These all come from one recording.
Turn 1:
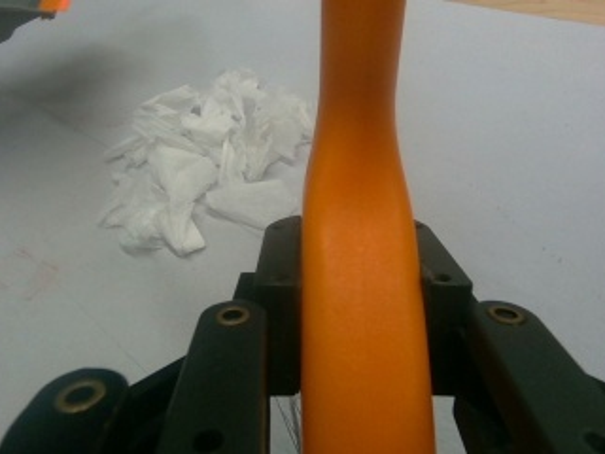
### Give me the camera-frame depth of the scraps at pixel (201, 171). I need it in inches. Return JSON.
{"estimate_in": 11.2}

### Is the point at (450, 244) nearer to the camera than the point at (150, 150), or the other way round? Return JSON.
{"estimate": "point at (450, 244)"}

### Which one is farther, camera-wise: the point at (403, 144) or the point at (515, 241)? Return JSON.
{"estimate": "point at (403, 144)"}

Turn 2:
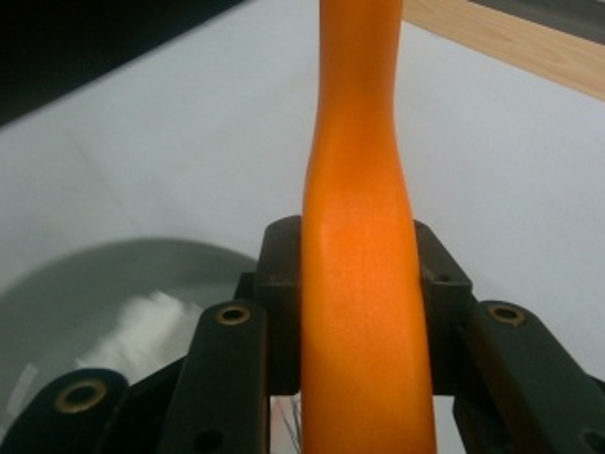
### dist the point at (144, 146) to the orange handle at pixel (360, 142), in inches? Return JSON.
{"estimate_in": 10.4}

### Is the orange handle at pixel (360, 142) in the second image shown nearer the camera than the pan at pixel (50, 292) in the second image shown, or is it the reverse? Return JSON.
{"estimate": "orange handle"}

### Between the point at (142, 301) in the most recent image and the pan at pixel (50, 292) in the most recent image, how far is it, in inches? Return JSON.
{"estimate_in": 2.2}

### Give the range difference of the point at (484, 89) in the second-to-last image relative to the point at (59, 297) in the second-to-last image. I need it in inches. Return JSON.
{"estimate_in": 2.1}

